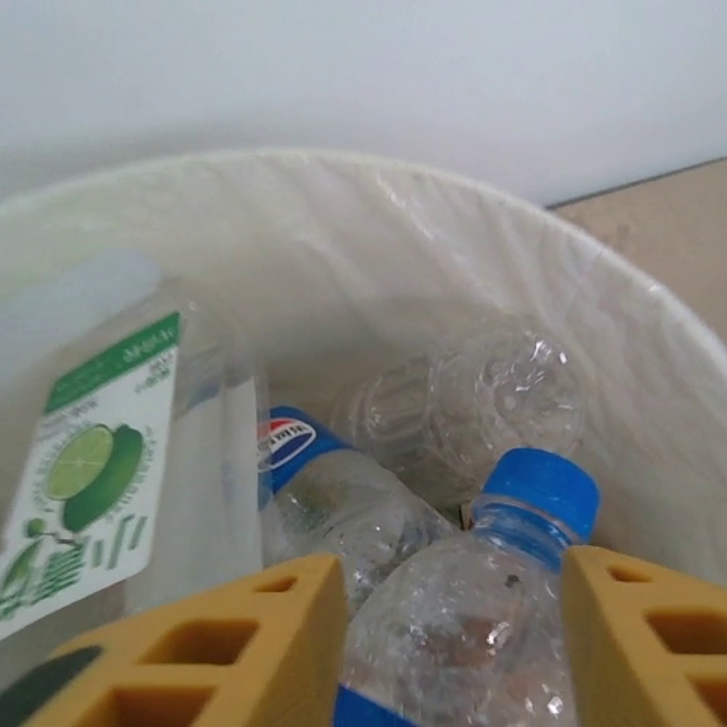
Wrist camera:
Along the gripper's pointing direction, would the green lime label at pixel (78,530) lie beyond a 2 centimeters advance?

yes

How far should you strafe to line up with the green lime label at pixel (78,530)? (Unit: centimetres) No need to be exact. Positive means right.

-9

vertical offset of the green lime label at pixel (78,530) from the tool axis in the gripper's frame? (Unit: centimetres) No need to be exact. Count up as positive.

-3

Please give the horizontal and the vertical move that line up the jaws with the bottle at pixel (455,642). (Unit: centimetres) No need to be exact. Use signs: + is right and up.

+0, -3

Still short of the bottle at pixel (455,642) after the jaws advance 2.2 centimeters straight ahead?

no

